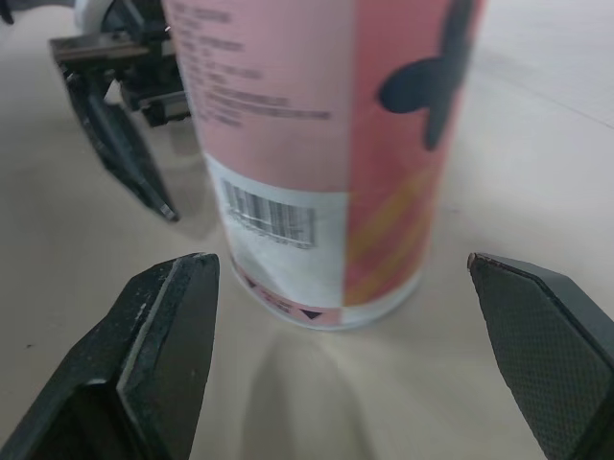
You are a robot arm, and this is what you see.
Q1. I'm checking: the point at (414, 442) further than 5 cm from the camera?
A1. Yes

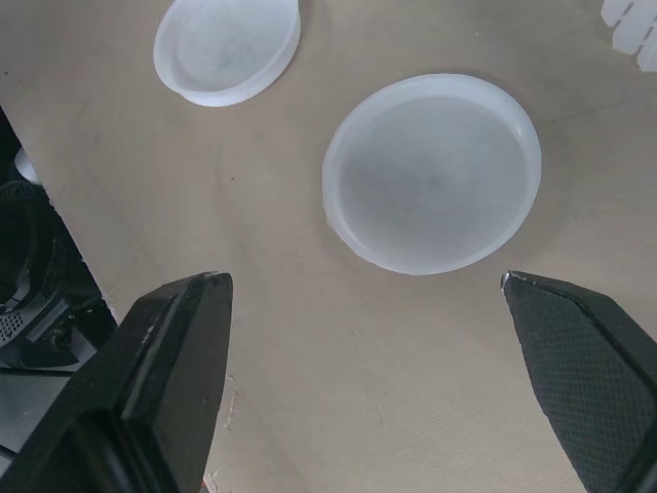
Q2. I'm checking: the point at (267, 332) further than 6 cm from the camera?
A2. Yes

